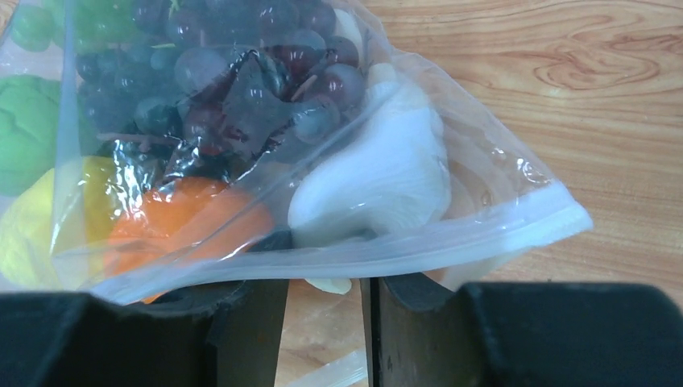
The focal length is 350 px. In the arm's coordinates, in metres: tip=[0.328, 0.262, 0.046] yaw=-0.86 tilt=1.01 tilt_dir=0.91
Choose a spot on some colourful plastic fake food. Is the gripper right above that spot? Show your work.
Colourful plastic fake food: at (29, 251)
Going straight down, the gripper lands at: (324, 233)
Error right in the image ≈ -0.138 m
Error up in the image ≈ -0.008 m
Image right, in the arm's axes = (cos(yaw), sin(yaw)) = (cos(-0.86), sin(-0.86)) = (0.652, -0.758)
Image up, in the arm's axes = (-sin(yaw), cos(yaw)) = (0.758, 0.652)
Move = error right × image right + error up × image up = -0.138 × (0.652, -0.758) + (-0.008) × (0.758, 0.652) = (-0.096, 0.099) m
Goal = tip + move = (0.328, 0.262) + (-0.096, 0.099) = (0.232, 0.361) m
Length of the move = √((-0.096)² + 0.099²) = 0.138 m
Lined up (within 0.02 m)? 0.138 ≥ 0.02, so no
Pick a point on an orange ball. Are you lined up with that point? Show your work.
Orange ball: at (176, 217)
Going straight down, the gripper lands at: (324, 233)
Error right in the image ≈ -0.052 m
Error up in the image ≈ 0.007 m
Image right, in the arm's axes = (cos(yaw), sin(yaw)) = (cos(-0.86), sin(-0.86)) = (0.652, -0.758)
Image up, in the arm's axes = (-sin(yaw), cos(yaw)) = (0.758, 0.652)
Move = error right × image right + error up × image up = -0.052 × (0.652, -0.758) + 0.007 × (0.758, 0.652) = (-0.029, 0.044) m
Goal = tip + move = (0.328, 0.262) + (-0.029, 0.044) = (0.299, 0.306) m
Length of the move = √((-0.029)² + 0.044²) = 0.053 m
Lined up (within 0.02 m)? 0.053 ≥ 0.02, so no
